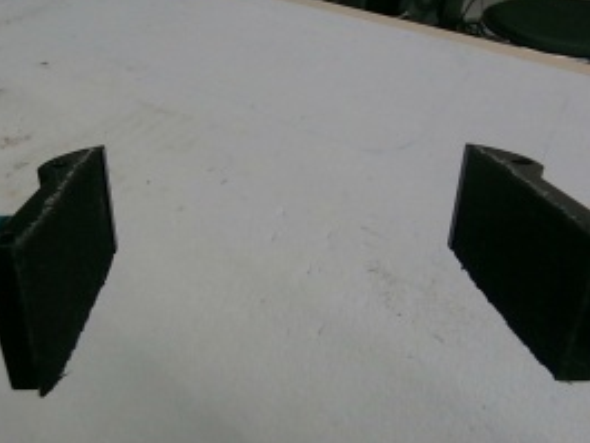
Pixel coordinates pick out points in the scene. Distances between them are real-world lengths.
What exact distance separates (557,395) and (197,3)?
464 millimetres

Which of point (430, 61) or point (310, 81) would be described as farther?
point (430, 61)

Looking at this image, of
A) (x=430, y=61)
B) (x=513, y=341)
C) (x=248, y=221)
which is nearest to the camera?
(x=513, y=341)

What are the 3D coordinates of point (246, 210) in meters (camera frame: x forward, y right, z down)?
(0.262, -0.027, -0.006)

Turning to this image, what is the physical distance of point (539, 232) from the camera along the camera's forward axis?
0.287 ft

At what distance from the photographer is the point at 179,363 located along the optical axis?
0.194 m

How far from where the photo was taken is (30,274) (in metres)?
0.069

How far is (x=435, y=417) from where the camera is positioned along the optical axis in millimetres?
188

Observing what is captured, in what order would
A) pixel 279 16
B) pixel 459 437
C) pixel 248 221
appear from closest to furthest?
pixel 459 437 < pixel 248 221 < pixel 279 16

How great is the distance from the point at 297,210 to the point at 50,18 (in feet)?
1.191

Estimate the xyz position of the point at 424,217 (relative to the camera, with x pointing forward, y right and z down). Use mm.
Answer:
(268, 68, -3)

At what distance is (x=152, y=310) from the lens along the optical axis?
211mm

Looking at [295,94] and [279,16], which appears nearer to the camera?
[295,94]

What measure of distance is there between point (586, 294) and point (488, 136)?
272 millimetres

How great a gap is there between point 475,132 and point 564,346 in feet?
0.896

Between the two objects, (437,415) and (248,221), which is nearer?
(437,415)

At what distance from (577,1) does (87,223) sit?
1.367m

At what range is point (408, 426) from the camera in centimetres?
18.4

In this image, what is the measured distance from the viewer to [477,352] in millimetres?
210

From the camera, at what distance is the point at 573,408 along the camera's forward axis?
195mm

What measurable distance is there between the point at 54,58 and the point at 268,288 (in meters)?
0.301

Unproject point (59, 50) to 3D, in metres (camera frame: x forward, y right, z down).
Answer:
(0.398, -0.206, -0.150)

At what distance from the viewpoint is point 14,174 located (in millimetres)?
274
